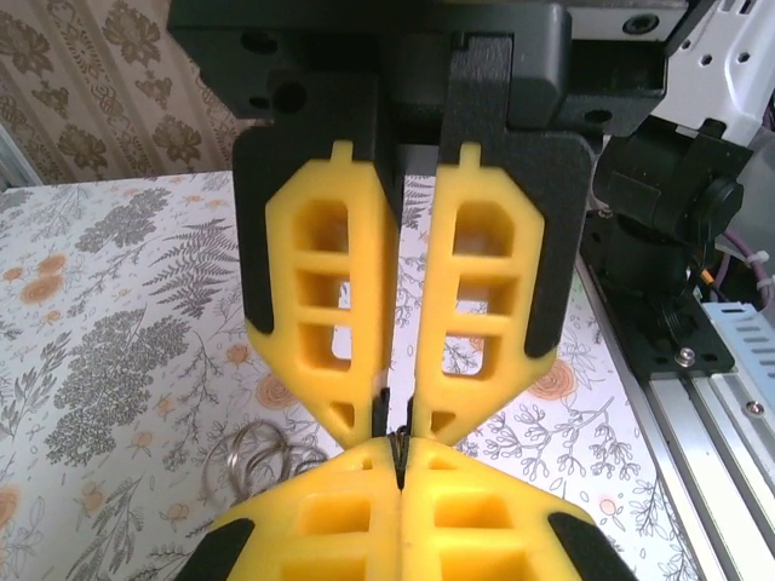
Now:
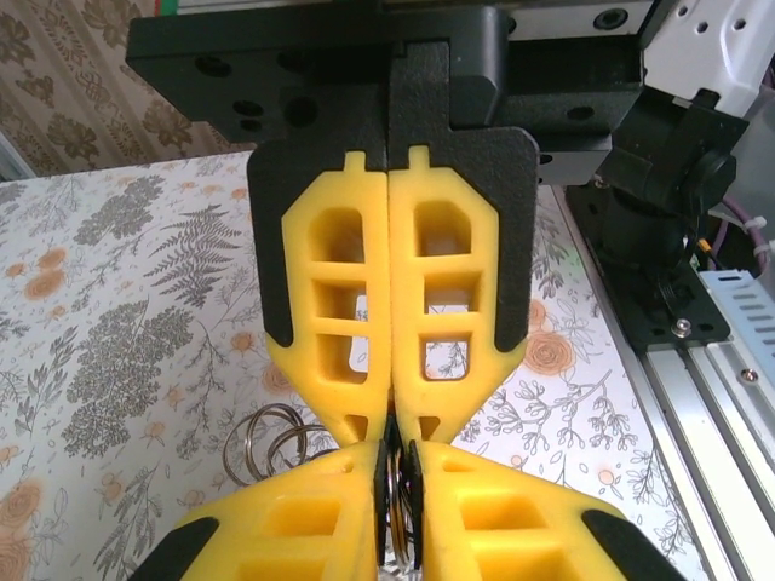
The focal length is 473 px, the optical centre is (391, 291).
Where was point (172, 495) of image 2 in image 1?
[155, 508]
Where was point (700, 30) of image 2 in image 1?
[704, 63]
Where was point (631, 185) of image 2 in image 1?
[636, 211]
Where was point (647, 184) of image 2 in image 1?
[652, 210]
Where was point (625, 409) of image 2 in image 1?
[627, 437]
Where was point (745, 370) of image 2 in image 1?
[750, 403]
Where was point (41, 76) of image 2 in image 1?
[57, 88]
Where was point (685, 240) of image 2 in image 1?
[689, 271]
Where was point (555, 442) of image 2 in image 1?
[555, 468]
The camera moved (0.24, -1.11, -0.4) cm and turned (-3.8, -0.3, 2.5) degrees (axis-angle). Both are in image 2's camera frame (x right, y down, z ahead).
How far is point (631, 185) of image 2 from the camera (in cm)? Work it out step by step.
Same point in image 1: (636, 211)
Lens distortion: small
Without the rotation = (636, 211) rotated by (3.8, 0.3, -2.5) degrees = (638, 167)
Disparity in y = 167 − 185 = -18 px
Pixels from centre = 167 − 291 = -124 px
Depth = (focal length × move down − pixels from centre × move ahead) / disparity = (473 × (-1.11) − (-124) × (-0.4)) / (-18) = (-525.03 − 49.6) / (-18) = -574.63 / (-18) = 31.9 cm
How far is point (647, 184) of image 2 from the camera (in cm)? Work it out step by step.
Same point in image 1: (652, 210)
Lens distortion: small
Without the rotation = (652, 210) rotated by (3.8, 0.3, -2.5) degrees = (655, 165)
Disparity in y = 165 − 184 = -19 px
Pixels from centre = 165 − 291 = -126 px
Depth = (focal length × move down − pixels from centre × move ahead) / disparity = (473 × (-1.11) − (-126) × (-0.4)) / (-19) = (-525.03 − 50.4) / (-19) = -575.43 / (-19) = 30.3 cm
